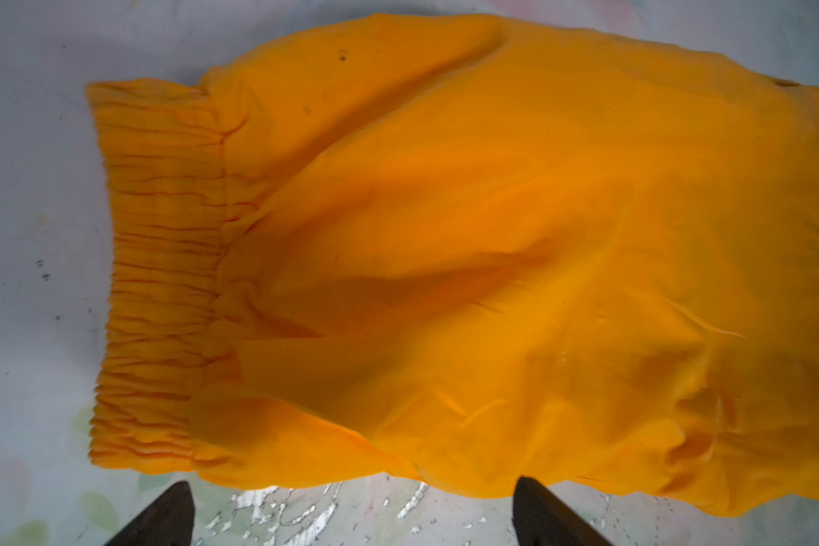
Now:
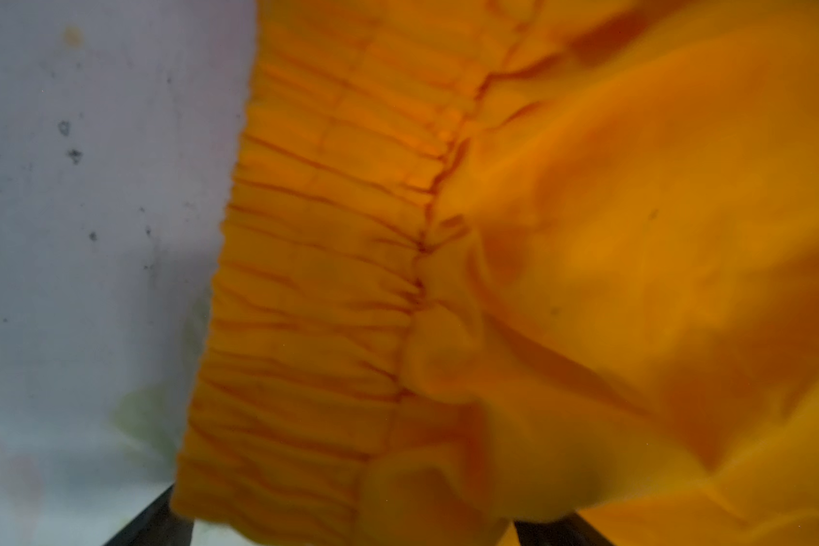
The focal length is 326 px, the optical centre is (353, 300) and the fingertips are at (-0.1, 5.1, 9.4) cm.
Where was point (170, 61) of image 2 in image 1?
[96, 221]
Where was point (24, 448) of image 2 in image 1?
[19, 452]
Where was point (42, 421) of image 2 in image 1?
[29, 432]
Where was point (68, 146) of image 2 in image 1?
[42, 272]
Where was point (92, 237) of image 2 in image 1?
[57, 318]
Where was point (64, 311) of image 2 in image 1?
[41, 363]
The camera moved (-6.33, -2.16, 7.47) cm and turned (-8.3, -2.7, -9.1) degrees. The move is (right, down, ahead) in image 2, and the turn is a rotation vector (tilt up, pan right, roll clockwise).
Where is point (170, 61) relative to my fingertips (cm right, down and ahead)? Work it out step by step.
In image 1: (96, 221)
Lens distortion: small, but non-square pixels can throw off triangulation
Depth ~ 8.3 cm
Right of the camera ~ -4.7 cm
Down from the camera ~ -5.7 cm
Offset = (right, down, depth) - fingertips = (-4.7, -5.7, 8.3) - (-0.1, 5.1, 9.4) = (-4.6, -10.8, -1.1) cm
If I closed now, would that point be between the fingertips? no
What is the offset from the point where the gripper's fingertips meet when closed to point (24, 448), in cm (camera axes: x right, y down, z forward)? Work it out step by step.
In image 1: (19, 452)
Lens distortion: small
Corrected for the turn = (19, 452) rotated by (8.3, 2.7, 9.1) degrees = (48, 345)
Disparity in y = 345 - 448 = -103 px
Pixels from centre = 345 - 300 = 45 px
Depth = (focal length * move down - pixels from centre * move ahead) / disparity = (326 * (-2.16) - 45 * 7.47) / (-103) = (-704.16 - 336.15) / (-103) = -1040.31 / (-103) = 10.1 cm
Right of the camera ~ -10.2 cm
Down from the camera ~ 4.2 cm
Offset = (right, down, depth) - fingertips = (-10.2, 4.2, 10.1) - (-0.1, 5.1, 9.4) = (-10.1, -0.9, 0.7) cm
If I closed now, would that point be between the fingertips? no
